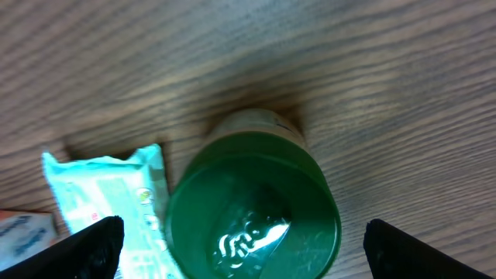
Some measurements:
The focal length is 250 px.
Question: Would you disagree or agree with calling it a mistake to say the teal packet at 105,186 is left of the gripper from the camera's view?
Answer: disagree

Question: If image x increased to the left instead, would the x of the teal packet at 105,186 minus the x of the green lid be positive or negative?
Answer: positive

Question: If a depth cutoff kept only the closer of the green lid and the teal packet at 105,186, would the green lid be cut out?
Answer: no

